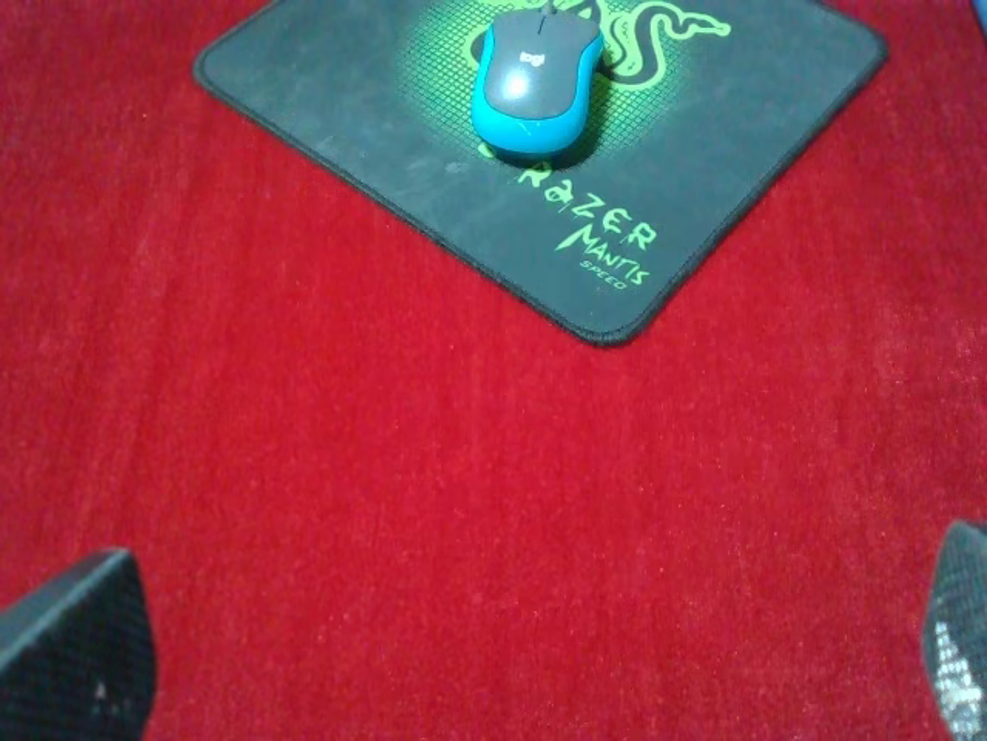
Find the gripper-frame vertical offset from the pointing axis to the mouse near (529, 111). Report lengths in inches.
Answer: 0.8 inches up
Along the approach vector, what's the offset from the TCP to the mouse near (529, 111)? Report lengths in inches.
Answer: 13.2 inches
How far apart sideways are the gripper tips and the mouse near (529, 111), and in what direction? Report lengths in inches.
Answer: 0.4 inches to the right
